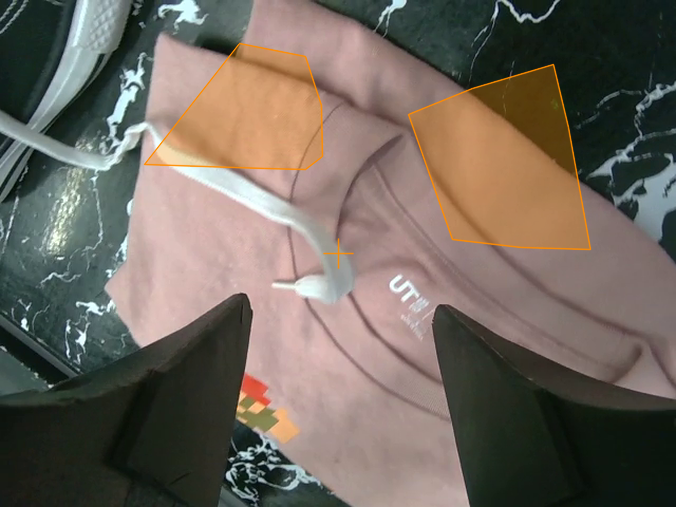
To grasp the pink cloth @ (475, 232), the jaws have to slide right.
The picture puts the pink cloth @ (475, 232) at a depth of 17.7 centimeters.
